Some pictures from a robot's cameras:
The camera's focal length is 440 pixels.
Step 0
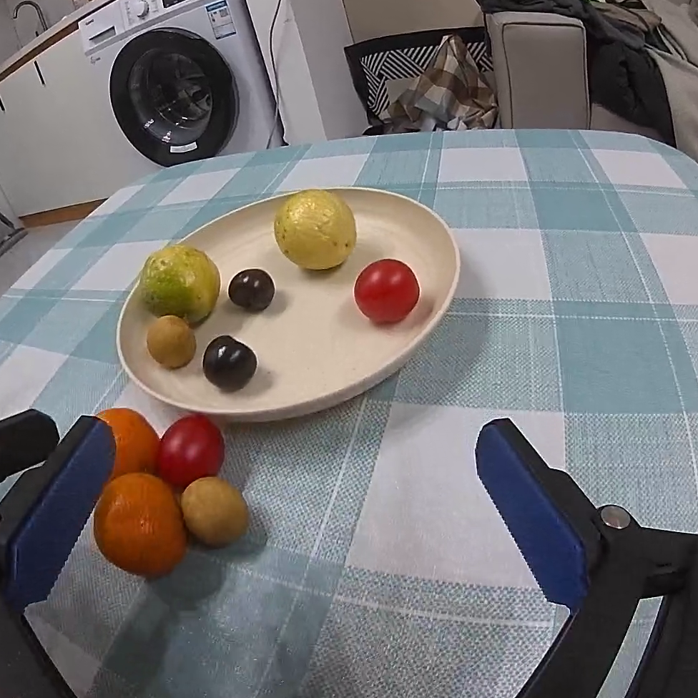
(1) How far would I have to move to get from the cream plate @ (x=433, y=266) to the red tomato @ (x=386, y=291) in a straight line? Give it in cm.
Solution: About 4.7 cm, straight-line.
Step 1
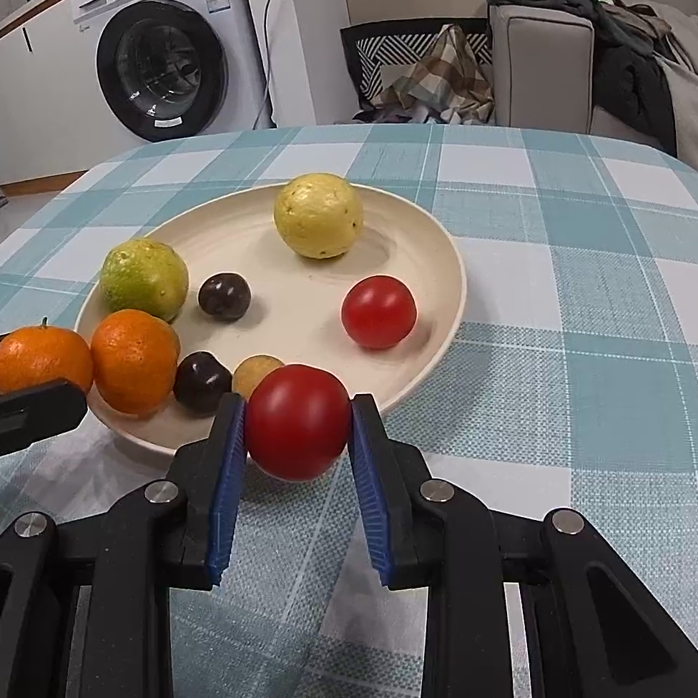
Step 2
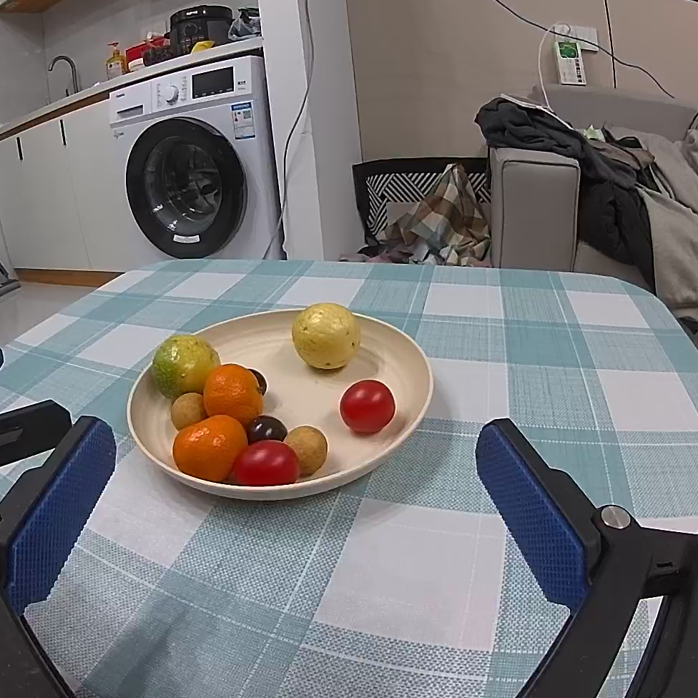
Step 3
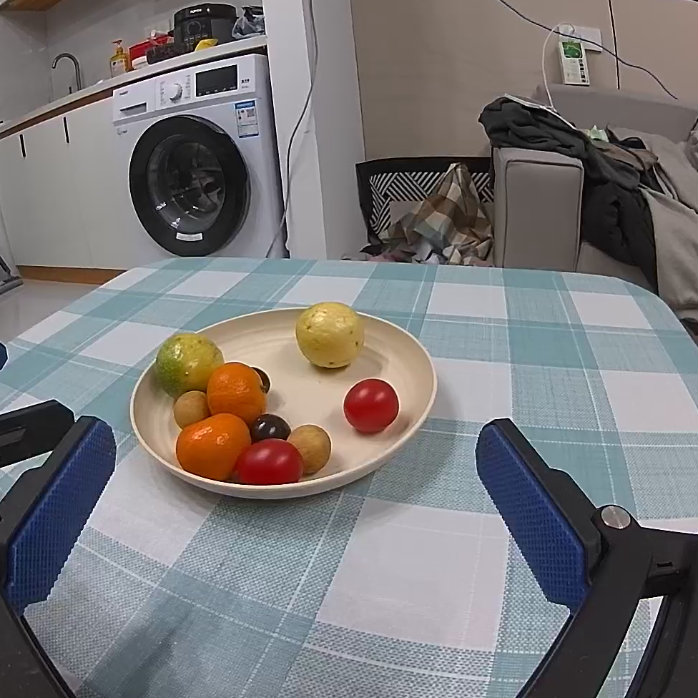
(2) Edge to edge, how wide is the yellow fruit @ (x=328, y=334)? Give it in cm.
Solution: About 4.9 cm.
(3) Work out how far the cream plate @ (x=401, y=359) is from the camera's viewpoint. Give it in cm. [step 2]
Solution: 30.2 cm from the camera.
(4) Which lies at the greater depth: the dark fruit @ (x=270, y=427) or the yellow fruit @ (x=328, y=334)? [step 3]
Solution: The yellow fruit is more distant.
